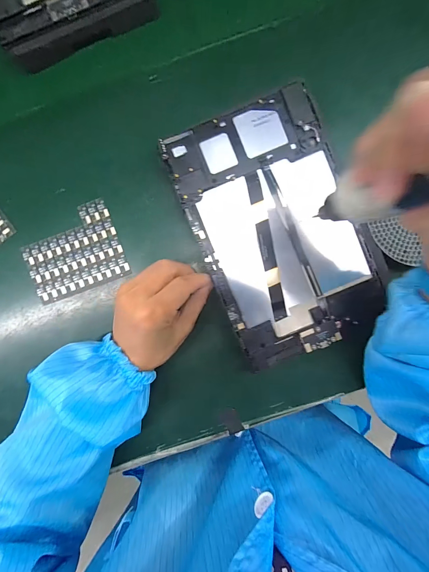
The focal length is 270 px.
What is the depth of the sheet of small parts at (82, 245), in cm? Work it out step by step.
Edge pixels: (27, 269), (117, 235)
Physical size ≈ 10.0 cm
Size in pixels = √((117 − 27)² + (269 − 235)²) = 96 px
Distance = focal length × physical size / size in pixels = 270 × 10.0 / 96 = 28.1 cm
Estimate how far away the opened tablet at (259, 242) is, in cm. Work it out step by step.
Edge pixels: (226, 113), (331, 344)
Physical size ≈ 24.3 cm
Size in pixels = √((331 − 226)² + (344 − 113)²) = 254 px
Distance = focal length × physical size / size in pixels = 270 × 24.3 / 254 = 25.8 cm
